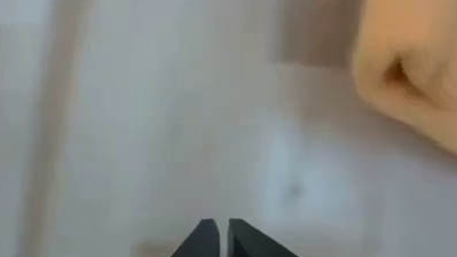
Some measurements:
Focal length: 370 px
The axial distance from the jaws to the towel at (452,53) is 4 centimetres.
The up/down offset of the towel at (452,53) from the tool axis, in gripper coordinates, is 5 centimetres up.
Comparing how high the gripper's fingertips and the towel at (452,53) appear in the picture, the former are lower.
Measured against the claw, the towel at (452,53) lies right.
